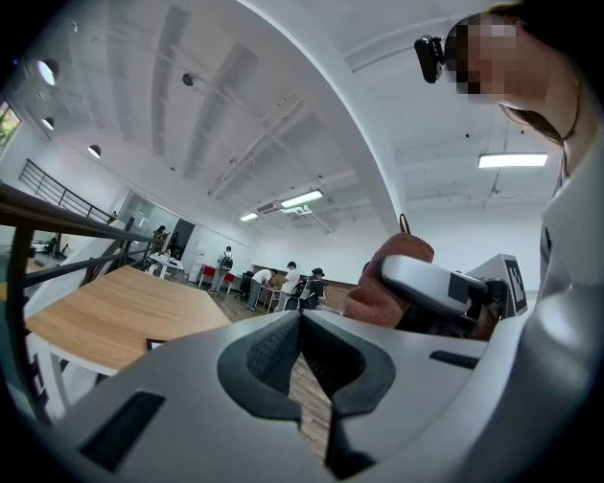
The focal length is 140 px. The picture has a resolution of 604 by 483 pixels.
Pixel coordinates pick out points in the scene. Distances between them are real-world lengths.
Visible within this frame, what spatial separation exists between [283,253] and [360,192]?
334.9 cm

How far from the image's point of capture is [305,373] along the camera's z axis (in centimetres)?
165.9

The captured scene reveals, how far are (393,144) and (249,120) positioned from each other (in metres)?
2.608

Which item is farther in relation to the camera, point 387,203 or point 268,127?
point 268,127

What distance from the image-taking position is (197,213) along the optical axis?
5262 millimetres

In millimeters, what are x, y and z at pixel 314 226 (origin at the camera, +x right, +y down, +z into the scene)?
(431, -497, 4812)

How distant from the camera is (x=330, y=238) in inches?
168.02

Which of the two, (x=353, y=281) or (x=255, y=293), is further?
(x=255, y=293)

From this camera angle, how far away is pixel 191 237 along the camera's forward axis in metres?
5.958

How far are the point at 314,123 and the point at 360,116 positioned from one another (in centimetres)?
138.4

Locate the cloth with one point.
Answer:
(371, 306)

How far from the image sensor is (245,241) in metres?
6.416

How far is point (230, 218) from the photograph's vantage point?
6066 mm

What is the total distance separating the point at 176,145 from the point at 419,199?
6.706 meters

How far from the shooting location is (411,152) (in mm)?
1936

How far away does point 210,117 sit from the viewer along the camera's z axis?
84.43 inches

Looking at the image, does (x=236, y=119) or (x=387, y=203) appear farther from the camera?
(x=236, y=119)

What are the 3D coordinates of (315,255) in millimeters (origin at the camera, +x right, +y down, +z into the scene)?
(418, 419, 4345)
